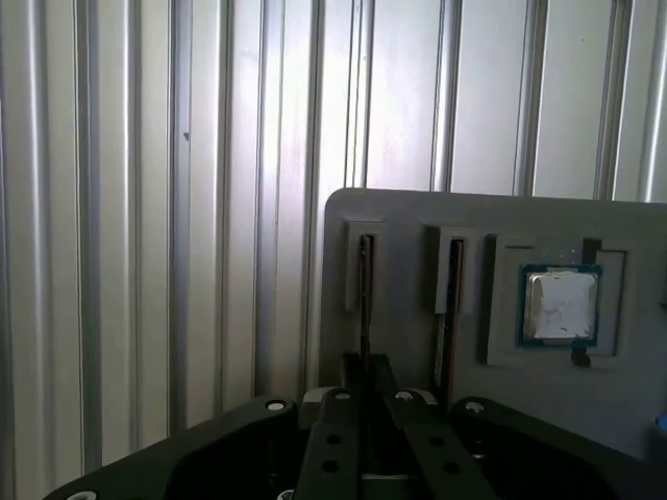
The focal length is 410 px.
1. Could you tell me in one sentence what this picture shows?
A black robot gripper reaches over a grey board with narrow slots and a chip-like square part, set against a ridged metal surface.
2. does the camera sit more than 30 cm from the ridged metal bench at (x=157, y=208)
No
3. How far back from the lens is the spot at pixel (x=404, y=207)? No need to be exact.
18 cm
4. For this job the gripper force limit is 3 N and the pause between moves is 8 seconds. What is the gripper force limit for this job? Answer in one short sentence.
The gripper force limit is 3 N.
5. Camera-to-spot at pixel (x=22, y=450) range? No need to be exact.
19 cm
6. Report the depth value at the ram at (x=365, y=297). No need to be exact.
17 cm
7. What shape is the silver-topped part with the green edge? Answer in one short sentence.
It is roughly square.
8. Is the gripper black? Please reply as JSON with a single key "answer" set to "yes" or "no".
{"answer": "yes"}
